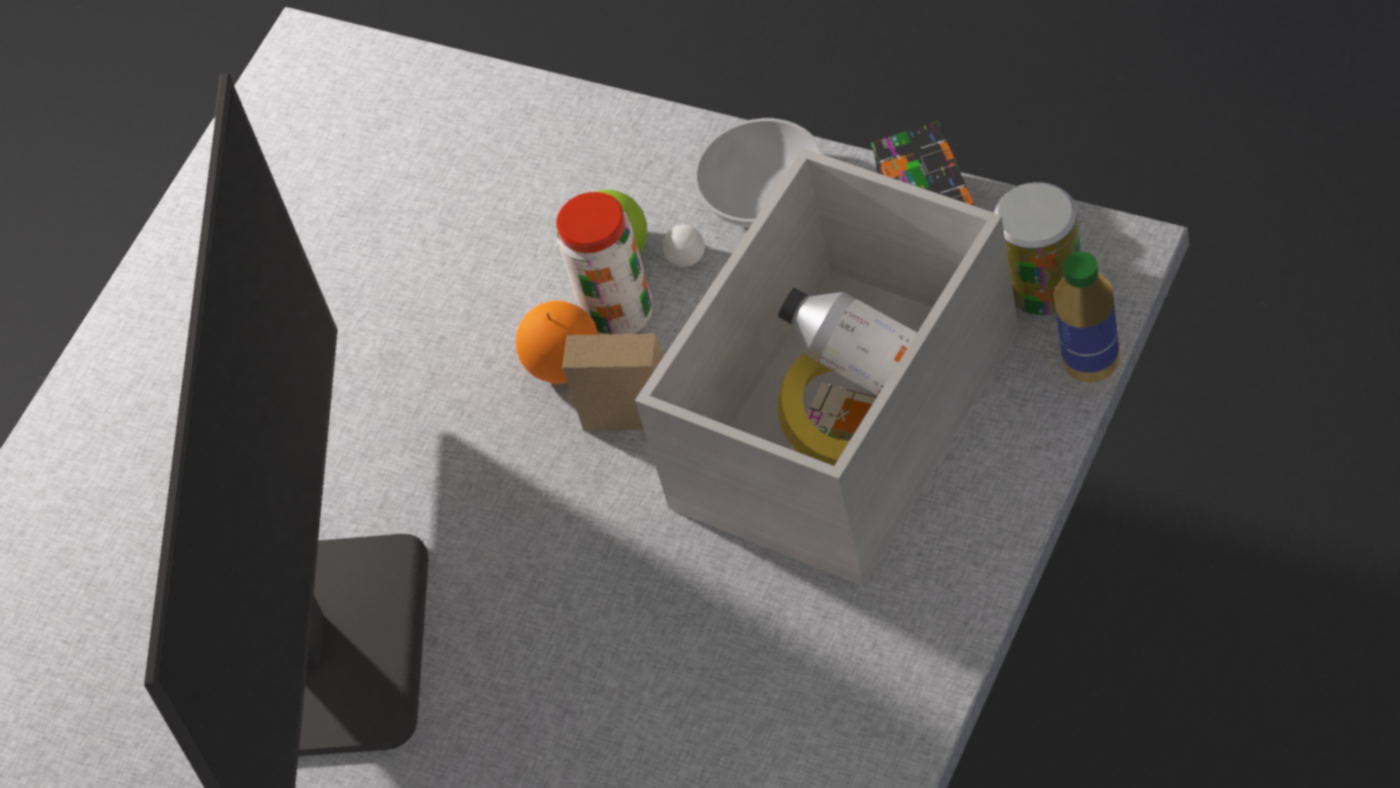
Give me the range from the camera to the jar at column 604, row 263.
=> about 3.02 m
Depth of the box at column 609, row 377 from the viewer?
=> about 2.98 m
How much extra distance from the camera does the spot at column 762, row 197 have compared with the spot at column 187, row 554?
=> about 0.63 m
Say the depth of the spot at column 381, row 636.
=> about 2.95 m
Estimate depth: the bowl at column 748, row 166.
=> about 3.20 m
